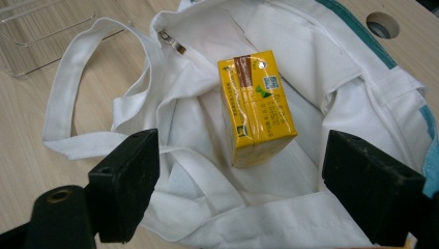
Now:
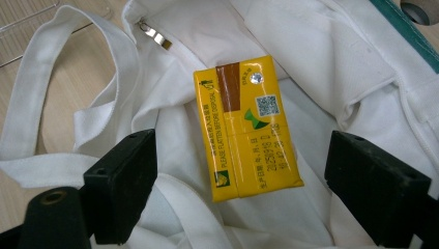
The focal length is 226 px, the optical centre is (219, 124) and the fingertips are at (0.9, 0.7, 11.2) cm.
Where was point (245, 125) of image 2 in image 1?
[256, 95]
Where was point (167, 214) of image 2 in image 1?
[187, 183]
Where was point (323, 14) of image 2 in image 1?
[306, 27]
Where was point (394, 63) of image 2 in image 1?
[360, 62]
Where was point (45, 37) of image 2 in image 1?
[80, 44]
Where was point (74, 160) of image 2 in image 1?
[113, 136]
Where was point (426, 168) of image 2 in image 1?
[386, 138]
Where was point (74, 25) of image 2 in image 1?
[104, 34]
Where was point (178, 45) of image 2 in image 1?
[191, 50]
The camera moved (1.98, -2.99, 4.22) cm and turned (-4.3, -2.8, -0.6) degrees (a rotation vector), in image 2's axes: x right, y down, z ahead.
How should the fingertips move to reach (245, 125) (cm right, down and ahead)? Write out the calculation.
In image 1: (256, 95)
Lens distortion: small
With the camera's turn undone = (256, 95) rotated by (4.3, 2.8, 0.6) degrees = (268, 78)
Parallax in y = 78 - 125 = -47 px
Pixels from centre = 78 - 124 = -46 px
Depth = (focal length * move down - pixels from centre * move ahead) / parallax = (226 * (-2.99) - (-46) * 4.22) / (-47) = (-675.74 - (-194.12)) / (-47) = -481.62 / (-47) = 10.2 cm
Right of the camera = (x - centre x) * depth / focal length = (245 - 219) * 10.2 / 226 = 1.2 cm
Down from the camera = (y - centre y) * depth / focal length = (125 - 124) * 10.2 / 226 = 0.0 cm
From the fingertips = (right, down, depth) - fingertips = (1.2, 0.0, 10.2) - (0.9, 0.7, 11.2) = (0.3, -0.7, -1.0) cm
Is that point where the fingertips would close? yes
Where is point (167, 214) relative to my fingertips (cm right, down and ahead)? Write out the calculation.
In image 1: (187, 183)
Lens distortion: small
With the camera's turn undone = (187, 183) rotated by (4.3, 2.8, 0.6) degrees = (198, 165)
Parallax in y = 165 - 214 = -49 px
Pixels from centre = 165 - 124 = 41 px
Depth = (focal length * move down - pixels from centre * move ahead) / parallax = (226 * (-2.99) - 41 * 4.22) / (-49) = (-675.74 - 173.02) / (-49) = -848.76 / (-49) = 17.3 cm
Right of the camera = (x - centre x) * depth / focal length = (167 - 219) * 17.3 / 226 = -4.0 cm
Down from the camera = (y - centre y) * depth / focal length = (214 - 124) * 17.3 / 226 = 6.9 cm
From the fingertips = (right, down, depth) - fingertips = (-4.0, 6.9, 17.3) - (0.9, 0.7, 11.2) = (-4.9, 6.2, 6.1) cm
Is that point where the fingertips would close? no
